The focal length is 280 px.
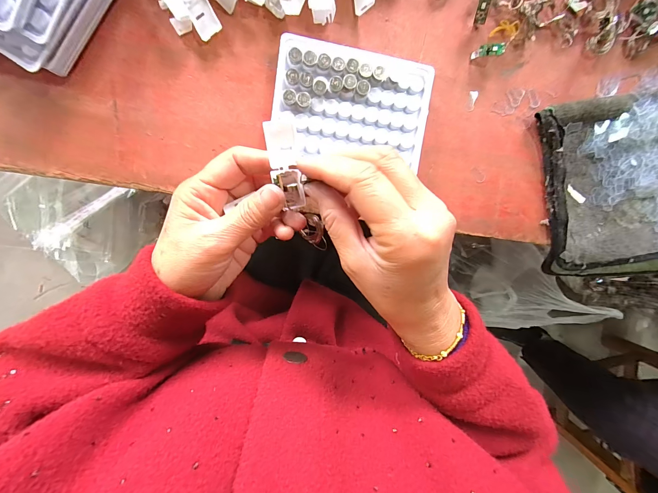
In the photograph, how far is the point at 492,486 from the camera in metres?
0.17

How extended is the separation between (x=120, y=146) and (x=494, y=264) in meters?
0.79

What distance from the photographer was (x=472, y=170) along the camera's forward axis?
11.01 inches

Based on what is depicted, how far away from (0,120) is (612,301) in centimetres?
110.3

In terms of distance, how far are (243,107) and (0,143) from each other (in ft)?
0.65

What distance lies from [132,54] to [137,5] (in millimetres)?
38

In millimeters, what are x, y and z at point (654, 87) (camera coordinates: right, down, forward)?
(320, -156, 280)

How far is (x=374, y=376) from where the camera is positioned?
253 mm

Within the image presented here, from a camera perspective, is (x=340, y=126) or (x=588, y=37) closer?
(x=340, y=126)

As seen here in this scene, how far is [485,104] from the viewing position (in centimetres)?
27.2

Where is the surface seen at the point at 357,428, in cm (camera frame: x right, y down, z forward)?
(2.1, 12.9, 20.2)

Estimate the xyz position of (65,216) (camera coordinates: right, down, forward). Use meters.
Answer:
(-0.537, -0.060, 0.579)

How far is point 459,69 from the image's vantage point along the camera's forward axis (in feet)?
0.87

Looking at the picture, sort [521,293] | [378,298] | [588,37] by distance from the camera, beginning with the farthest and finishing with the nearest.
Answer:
[521,293] → [588,37] → [378,298]

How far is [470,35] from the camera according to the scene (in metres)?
0.26

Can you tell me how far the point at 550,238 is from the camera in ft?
0.97

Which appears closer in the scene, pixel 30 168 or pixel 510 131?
pixel 30 168

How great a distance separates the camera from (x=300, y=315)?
0.35 meters

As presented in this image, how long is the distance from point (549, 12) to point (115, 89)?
390mm

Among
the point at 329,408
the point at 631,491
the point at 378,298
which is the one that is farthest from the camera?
the point at 631,491

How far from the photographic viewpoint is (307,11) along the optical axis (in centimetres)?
24.0

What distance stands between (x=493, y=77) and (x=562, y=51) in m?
0.07

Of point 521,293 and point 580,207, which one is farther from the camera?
point 521,293
